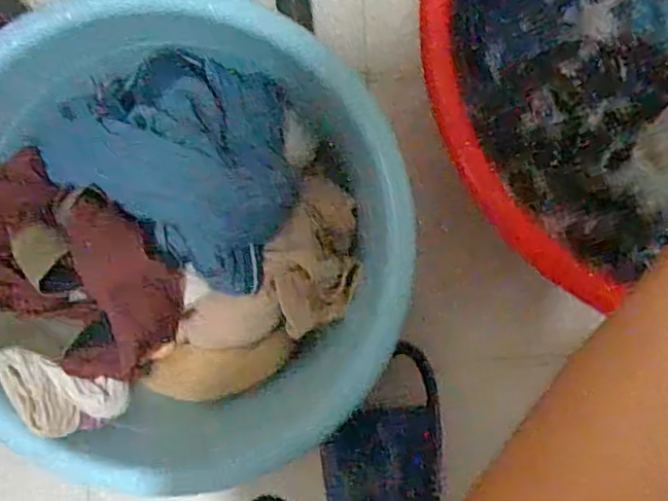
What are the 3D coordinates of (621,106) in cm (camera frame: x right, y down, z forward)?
(22.6, -11.3, 49.1)

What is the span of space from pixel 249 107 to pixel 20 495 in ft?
1.666

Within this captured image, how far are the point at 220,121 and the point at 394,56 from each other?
240 mm

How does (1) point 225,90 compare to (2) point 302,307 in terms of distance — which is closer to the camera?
(1) point 225,90

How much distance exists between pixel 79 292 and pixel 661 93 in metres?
0.467

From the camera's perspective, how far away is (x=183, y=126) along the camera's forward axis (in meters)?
0.481

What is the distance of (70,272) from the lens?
440 millimetres

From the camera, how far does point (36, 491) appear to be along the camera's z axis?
0.723 metres

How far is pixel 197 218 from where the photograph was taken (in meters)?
0.483

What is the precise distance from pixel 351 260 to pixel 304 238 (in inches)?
2.01

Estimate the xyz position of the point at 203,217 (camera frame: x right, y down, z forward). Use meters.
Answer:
(-0.100, -0.025, 0.486)

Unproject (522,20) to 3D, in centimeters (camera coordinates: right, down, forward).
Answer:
(14.9, -18.2, 49.5)

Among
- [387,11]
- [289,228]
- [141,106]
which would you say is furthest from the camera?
[387,11]

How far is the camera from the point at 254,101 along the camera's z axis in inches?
20.08

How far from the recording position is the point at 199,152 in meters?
0.484

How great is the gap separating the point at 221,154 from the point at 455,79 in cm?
19.1

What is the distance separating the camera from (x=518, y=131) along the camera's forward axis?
0.491 m

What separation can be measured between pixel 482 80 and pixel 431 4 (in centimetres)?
7.0

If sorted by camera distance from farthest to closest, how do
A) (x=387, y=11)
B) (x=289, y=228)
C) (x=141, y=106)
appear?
(x=387, y=11) > (x=289, y=228) > (x=141, y=106)

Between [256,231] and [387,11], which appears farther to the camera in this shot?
[387,11]

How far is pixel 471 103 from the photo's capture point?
0.488 m

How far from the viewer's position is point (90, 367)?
0.474 m

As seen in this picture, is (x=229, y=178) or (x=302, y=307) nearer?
(x=229, y=178)
